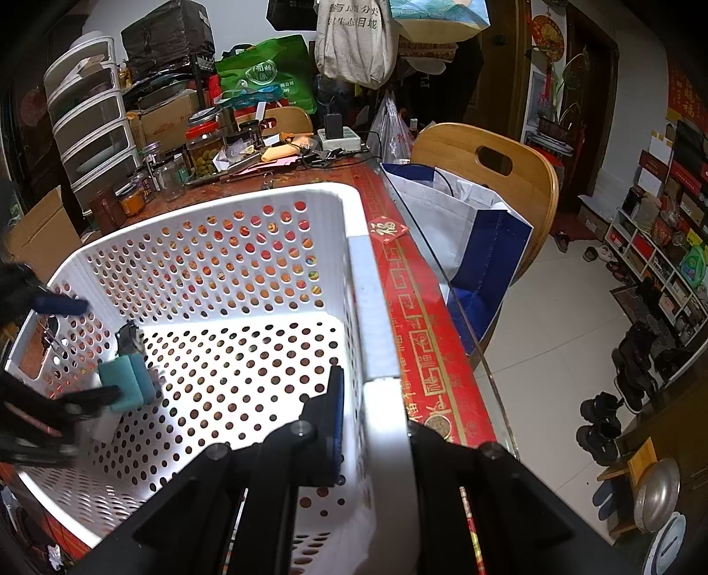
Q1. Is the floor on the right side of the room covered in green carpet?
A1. No, it's pale tile.

Q2. How much larger is the depth of the surface at x=562, y=343 than that of the blue-and-white bag at x=469, y=239? Use cm. No need to be exact.
A2. 65 centimetres

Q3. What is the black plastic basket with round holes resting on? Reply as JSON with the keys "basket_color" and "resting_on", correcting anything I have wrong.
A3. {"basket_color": "white, not black", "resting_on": "a table with a red patterned covering"}

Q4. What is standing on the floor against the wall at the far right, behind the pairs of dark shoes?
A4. It is a rack of open shelves filled with shoes and other items.

